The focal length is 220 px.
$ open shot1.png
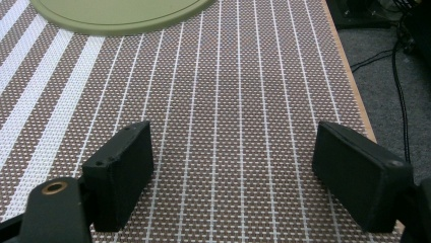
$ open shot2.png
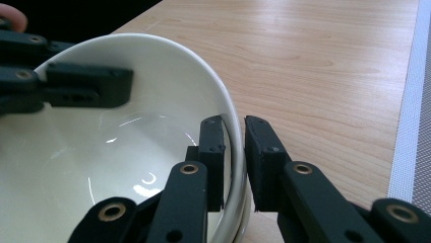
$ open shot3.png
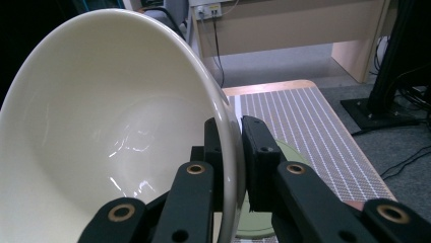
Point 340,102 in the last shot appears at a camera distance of 1467 mm.
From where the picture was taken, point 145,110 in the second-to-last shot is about 161 mm away.
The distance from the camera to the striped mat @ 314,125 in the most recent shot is 349 mm.
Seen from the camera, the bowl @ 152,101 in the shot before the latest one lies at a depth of 152 mm.
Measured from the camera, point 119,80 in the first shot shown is 129 mm away.
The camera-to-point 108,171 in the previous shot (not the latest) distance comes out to 164 mm.
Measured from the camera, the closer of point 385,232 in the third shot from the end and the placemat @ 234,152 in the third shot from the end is point 385,232 in the third shot from the end.
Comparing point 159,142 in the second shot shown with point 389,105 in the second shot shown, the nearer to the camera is point 159,142 in the second shot shown.
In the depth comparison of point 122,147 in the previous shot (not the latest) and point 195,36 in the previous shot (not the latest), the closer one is point 122,147 in the previous shot (not the latest).
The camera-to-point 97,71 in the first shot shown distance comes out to 132 mm.
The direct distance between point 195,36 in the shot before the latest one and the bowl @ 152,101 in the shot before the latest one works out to 266 mm.
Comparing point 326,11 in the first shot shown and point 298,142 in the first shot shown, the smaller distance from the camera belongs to point 298,142 in the first shot shown.
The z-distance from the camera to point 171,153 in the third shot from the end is 106 mm.
